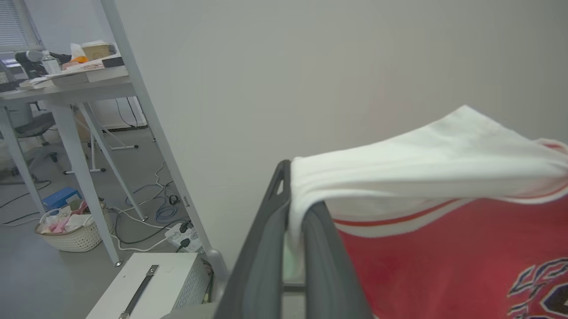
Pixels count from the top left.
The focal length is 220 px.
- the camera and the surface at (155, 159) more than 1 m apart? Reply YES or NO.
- YES.
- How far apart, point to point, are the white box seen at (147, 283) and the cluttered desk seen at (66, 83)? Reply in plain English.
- The distance separating the white box seen at (147, 283) and the cluttered desk seen at (66, 83) is roughly 0.631 m.
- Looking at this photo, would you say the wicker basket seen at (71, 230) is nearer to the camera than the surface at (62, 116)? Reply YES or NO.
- NO.
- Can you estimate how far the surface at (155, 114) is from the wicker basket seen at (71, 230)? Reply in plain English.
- Measured in 3D, the distance from the wicker basket seen at (71, 230) to the surface at (155, 114) is 0.974 m.
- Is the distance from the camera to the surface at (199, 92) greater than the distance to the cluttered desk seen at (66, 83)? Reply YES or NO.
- NO.
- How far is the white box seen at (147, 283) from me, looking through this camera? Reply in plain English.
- The white box seen at (147, 283) appears at a camera distance of 0.673 m.
